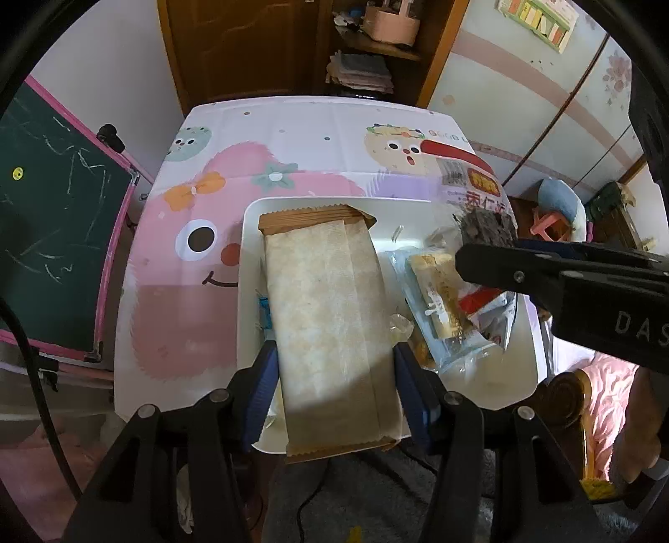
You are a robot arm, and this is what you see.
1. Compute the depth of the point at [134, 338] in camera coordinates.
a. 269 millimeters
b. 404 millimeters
a
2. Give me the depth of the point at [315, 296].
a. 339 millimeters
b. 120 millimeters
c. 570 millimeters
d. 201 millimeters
b
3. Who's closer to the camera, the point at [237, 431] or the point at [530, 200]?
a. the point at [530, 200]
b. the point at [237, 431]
b
